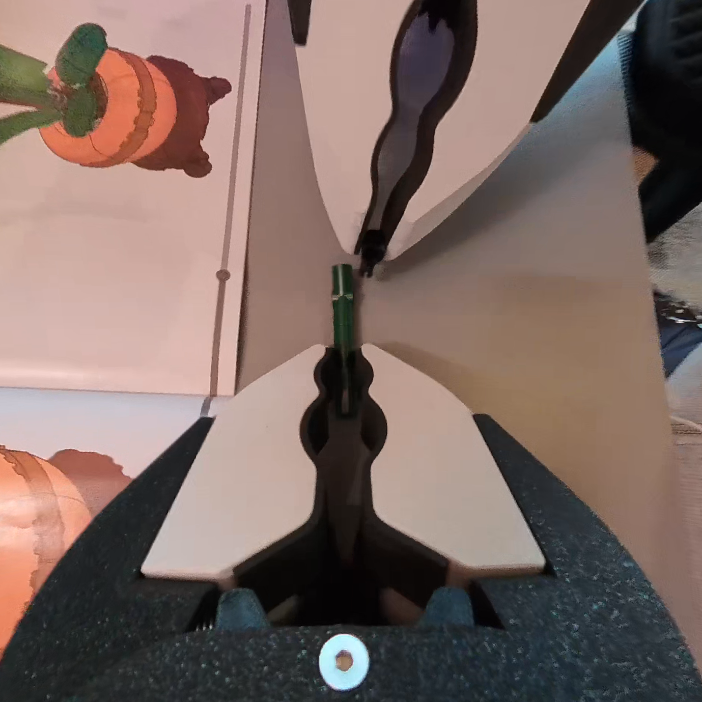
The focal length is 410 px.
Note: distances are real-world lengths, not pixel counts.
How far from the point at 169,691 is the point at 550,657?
4.5 centimetres

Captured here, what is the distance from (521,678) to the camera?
4.6cm

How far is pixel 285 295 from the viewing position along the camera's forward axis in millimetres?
155

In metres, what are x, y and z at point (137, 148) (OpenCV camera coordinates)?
(-0.083, -0.078, 0.163)

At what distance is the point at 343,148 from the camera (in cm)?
11.6

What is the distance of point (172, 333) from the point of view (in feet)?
0.466

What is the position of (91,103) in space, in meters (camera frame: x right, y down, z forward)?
(-0.102, -0.096, 0.166)

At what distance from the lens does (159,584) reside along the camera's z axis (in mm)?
60

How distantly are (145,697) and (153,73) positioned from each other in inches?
8.29

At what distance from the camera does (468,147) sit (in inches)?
4.63

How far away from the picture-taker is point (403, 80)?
19.8 centimetres

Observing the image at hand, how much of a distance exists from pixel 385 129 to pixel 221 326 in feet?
0.265

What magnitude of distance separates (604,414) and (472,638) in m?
0.140

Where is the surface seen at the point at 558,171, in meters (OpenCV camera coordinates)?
(0.095, -0.081, 0.197)

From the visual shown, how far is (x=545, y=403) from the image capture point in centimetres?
15.9

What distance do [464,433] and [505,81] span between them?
3.51 inches

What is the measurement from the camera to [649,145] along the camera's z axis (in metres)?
0.314
